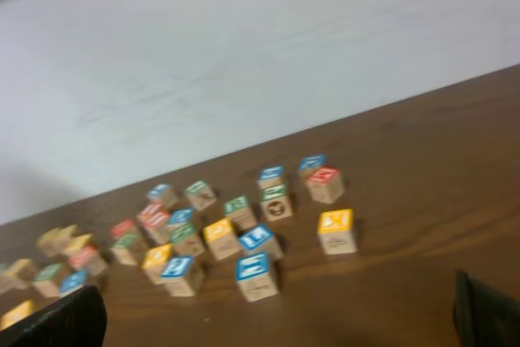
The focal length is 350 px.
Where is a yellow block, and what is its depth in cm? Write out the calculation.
Position in the image: (335, 219)
Opposite edges: (320, 222), (351, 219)
Span in the image = sqrt((351 - 320)^2 + (222 - 219)^2) = 31 px
Physical span ≈ 3.1 cm
Distance from the camera = focal length * physical span / span in the image = 350 * 3.1 / 31 = 35.0 cm
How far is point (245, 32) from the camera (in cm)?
53.3
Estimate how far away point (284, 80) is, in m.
0.571
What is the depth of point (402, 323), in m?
0.254
